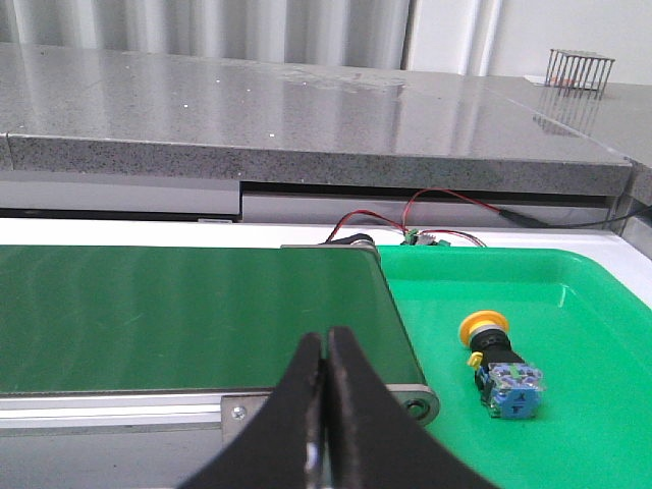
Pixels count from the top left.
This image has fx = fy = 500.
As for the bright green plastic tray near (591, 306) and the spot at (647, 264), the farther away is the spot at (647, 264).
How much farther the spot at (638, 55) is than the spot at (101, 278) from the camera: 80.0 centimeters.
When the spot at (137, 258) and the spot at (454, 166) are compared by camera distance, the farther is the spot at (454, 166).
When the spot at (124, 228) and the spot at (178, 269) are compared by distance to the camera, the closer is the spot at (178, 269).
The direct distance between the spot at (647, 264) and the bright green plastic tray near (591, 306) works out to 14.8 centimeters.
